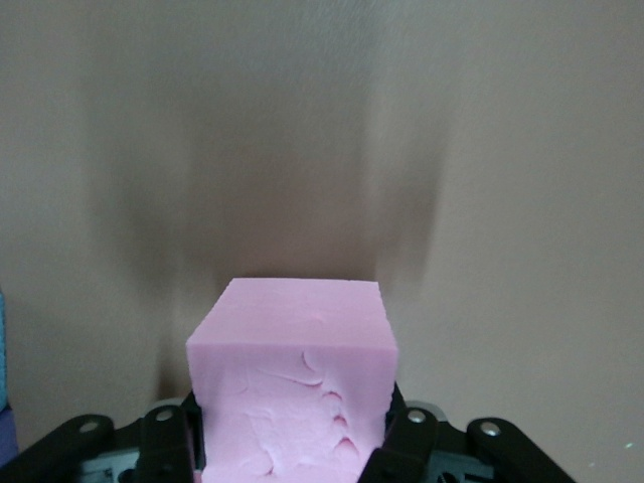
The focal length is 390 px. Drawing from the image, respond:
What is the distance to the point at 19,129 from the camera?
151 mm

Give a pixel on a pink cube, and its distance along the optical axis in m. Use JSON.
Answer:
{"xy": [292, 387], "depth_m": 0.115}

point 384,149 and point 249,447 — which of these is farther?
point 384,149

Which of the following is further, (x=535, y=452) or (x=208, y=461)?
(x=208, y=461)

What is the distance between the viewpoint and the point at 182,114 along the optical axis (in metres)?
0.15

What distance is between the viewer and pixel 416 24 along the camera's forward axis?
14.9cm

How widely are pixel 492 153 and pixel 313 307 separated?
10.0 centimetres

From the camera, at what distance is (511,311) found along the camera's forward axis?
0.18m

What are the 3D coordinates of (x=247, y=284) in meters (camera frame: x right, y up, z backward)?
(-0.032, -0.016, -0.162)

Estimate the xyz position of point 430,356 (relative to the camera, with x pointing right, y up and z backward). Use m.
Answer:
(0.051, -0.054, -0.189)

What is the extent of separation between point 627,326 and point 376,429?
0.15 m

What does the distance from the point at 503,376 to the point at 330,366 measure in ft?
0.41

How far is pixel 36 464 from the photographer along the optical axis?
0.303 feet

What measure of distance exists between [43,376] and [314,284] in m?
0.14

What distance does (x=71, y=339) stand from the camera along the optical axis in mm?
176

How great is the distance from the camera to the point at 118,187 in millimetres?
159

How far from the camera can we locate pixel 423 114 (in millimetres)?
158

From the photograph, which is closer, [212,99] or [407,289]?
[212,99]
